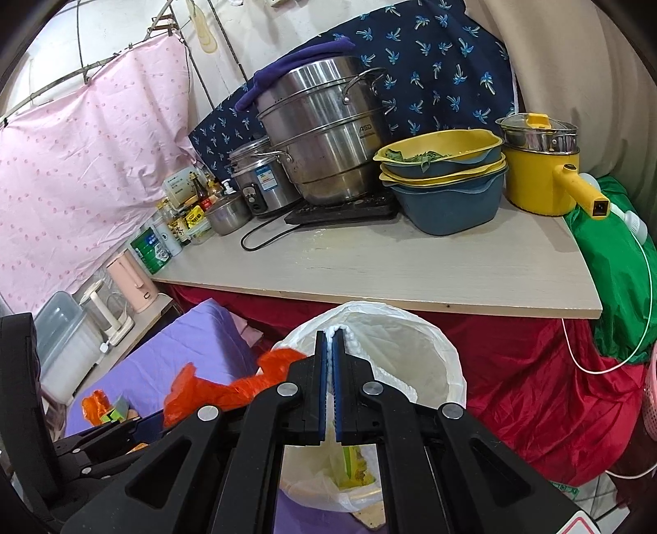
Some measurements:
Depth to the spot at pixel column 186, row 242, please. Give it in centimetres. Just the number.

107.4

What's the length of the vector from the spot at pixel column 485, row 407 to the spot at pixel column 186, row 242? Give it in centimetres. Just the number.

134.1

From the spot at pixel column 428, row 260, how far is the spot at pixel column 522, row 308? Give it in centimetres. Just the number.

16.3

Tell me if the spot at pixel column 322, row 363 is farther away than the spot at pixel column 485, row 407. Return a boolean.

false

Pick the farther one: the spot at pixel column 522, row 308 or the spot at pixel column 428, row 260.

spot at pixel column 428, row 260

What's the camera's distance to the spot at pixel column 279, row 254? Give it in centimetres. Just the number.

56.7

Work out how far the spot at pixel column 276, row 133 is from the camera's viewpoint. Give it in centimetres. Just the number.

48.3

